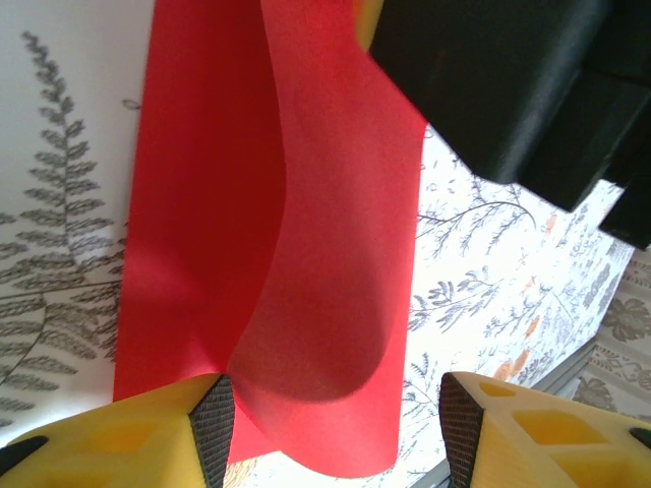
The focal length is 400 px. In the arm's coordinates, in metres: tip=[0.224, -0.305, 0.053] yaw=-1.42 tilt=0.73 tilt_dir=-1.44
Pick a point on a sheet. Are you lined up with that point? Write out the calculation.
Sheet: at (204, 203)
Where the gripper would land if lowered vertically: (264, 329)
Gap right in the picture ≈ -0.009 m
Gap up in the picture ≈ 0.040 m
Picture right, in the arm's axes = (cos(yaw), sin(yaw)) = (cos(-1.42), sin(-1.42)) = (0.150, -0.989)
Picture up, in the arm's axes = (-sin(yaw), cos(yaw)) = (0.989, 0.150)
Move = gap right · picture right + gap up · picture up = -0.009 · (0.150, -0.989) + 0.040 · (0.989, 0.150) = (0.038, 0.015) m
Target = tip + move = (0.224, -0.305) + (0.038, 0.015) = (0.262, -0.290) m
Distance to move = √(0.038² + 0.015²) = 0.041 m
Lined up (within 0.02 m)? 0.041 ≥ 0.02, so no
